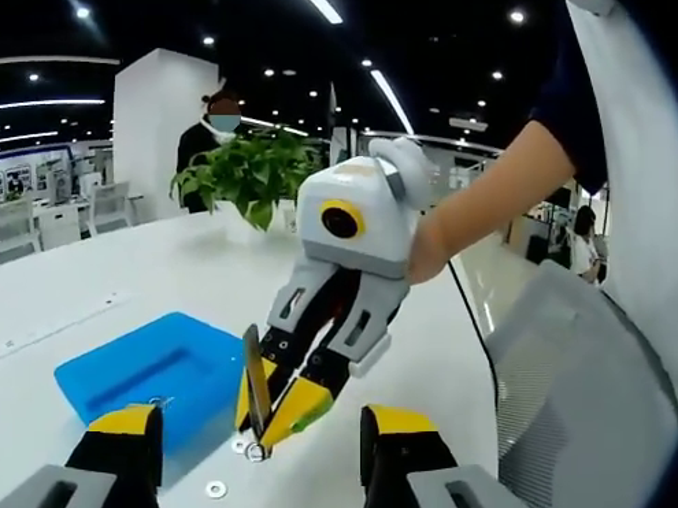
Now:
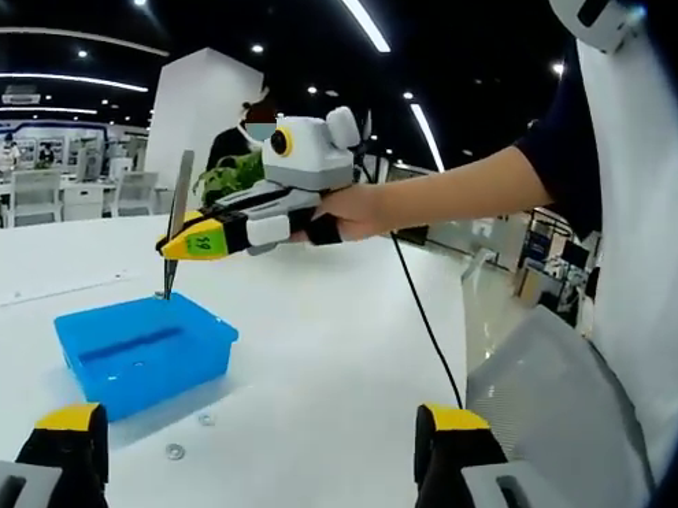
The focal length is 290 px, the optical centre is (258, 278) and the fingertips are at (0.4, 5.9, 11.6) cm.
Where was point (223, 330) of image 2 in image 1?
[229, 342]
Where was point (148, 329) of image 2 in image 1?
[153, 358]
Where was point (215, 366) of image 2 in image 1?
[233, 385]
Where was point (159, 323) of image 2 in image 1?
[164, 349]
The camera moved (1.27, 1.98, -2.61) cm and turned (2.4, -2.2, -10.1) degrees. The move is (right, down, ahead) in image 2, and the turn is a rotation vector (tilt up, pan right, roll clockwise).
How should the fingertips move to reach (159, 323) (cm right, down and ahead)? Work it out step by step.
In image 1: (164, 349)
Lens distortion: small
With the camera's turn undone = (164, 349) rotated by (-2.4, 2.2, 10.1) degrees = (163, 344)
Parallax in y = 344 - 323 = 21 px
Pixels from centre = 344 - 278 = 66 px
Depth = (focal length · move down - pixels from centre · move ahead) / parallax = (290 · 1.98 - 66 · (-2.61)) / 21 = (574.2 - (-172.26)) / 21 = 746.46 / 21 = 35.5 cm
Right of the camera ≈ -12.8 cm
Down from the camera ≈ 5.8 cm
From the fingertips = (right, down, depth) - fingertips = (-12.8, 5.8, 35.5) - (0.4, 5.9, 11.6) = (-13.2, -0.1, 23.9) cm
If I closed now, would that point be between the fingertips? no
